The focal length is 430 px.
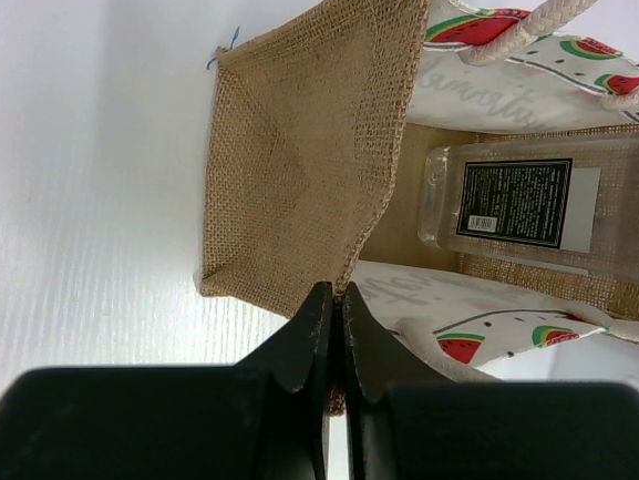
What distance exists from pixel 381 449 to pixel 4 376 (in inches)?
9.22

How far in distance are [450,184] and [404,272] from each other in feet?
0.265

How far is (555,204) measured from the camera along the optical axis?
0.788 ft

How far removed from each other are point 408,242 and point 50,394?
303mm

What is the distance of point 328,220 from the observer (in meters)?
0.156

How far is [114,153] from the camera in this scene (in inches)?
8.69

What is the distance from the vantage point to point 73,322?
22.0cm

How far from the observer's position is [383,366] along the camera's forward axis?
3.11 inches

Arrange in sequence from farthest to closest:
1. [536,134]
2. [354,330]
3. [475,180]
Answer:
[475,180] > [536,134] > [354,330]

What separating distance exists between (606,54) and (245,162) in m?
0.171

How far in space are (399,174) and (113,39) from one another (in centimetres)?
19.4

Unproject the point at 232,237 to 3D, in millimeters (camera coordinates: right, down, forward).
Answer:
(-49, -1, 244)

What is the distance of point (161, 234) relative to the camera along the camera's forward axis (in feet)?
0.776

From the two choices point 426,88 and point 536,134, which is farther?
point 536,134

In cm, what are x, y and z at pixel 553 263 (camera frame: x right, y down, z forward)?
(13.4, 1.3, 24.2)

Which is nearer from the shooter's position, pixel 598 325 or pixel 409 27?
pixel 409 27

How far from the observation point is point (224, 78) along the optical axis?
0.766ft

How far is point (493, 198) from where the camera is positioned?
0.274 metres

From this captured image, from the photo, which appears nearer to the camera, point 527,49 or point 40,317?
point 527,49

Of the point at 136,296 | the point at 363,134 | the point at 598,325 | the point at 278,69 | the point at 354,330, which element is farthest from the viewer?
the point at 136,296

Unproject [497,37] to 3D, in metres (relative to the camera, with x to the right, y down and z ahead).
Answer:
(0.061, -0.070, 0.145)

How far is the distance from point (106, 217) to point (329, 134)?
132mm

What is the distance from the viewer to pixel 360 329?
0.326ft
